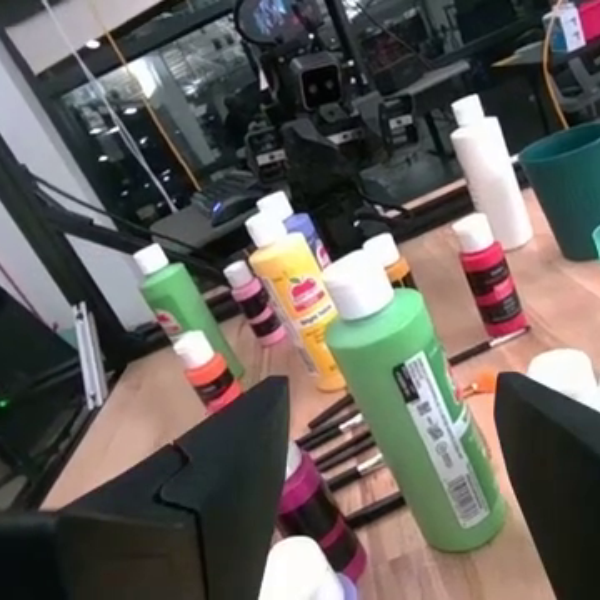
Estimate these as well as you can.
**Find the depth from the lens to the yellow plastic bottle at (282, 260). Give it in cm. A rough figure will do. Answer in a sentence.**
It's roughly 43 cm from the lens.

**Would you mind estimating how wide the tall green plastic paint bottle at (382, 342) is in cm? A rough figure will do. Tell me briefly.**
Around 4 cm across.

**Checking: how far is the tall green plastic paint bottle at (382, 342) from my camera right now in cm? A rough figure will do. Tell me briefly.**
About 23 cm.

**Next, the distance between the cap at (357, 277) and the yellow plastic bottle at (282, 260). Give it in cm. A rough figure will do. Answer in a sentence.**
It comes to 21 cm.

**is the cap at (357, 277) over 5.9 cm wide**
No

